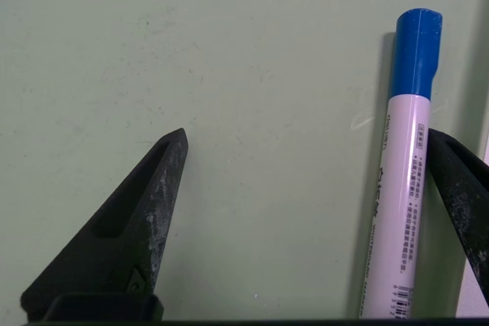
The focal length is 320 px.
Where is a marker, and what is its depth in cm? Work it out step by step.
Pixel: (393, 246)
Edge pixels: (381, 161), (425, 167)
Apparent span = √((425 - 381)² + (167 - 161)²) = 44 px
Real span ≈ 1.5 cm
Distance from the camera = focal length · real span / apparent span = 320 · 1.5 / 44 = 10.9 cm
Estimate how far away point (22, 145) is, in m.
0.144
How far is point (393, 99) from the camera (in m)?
0.115
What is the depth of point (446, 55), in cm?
13.0
